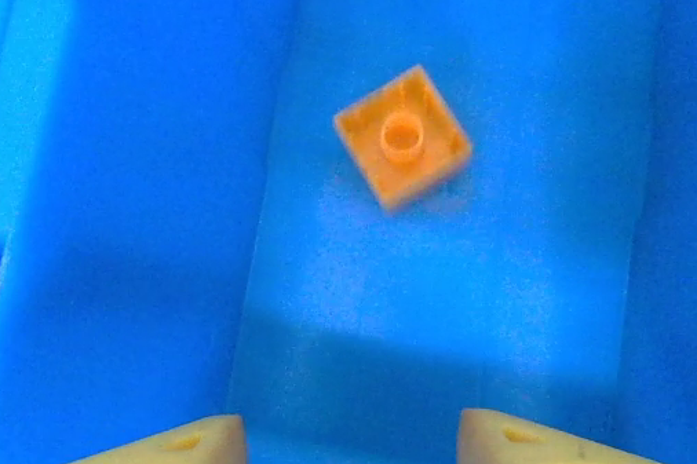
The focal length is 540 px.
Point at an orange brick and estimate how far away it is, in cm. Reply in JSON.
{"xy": [405, 141], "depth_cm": 17.0}
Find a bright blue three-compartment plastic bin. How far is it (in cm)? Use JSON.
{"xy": [150, 247], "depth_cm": 11.9}
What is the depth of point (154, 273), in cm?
12.3
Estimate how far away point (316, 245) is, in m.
0.185
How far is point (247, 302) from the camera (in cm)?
18.4
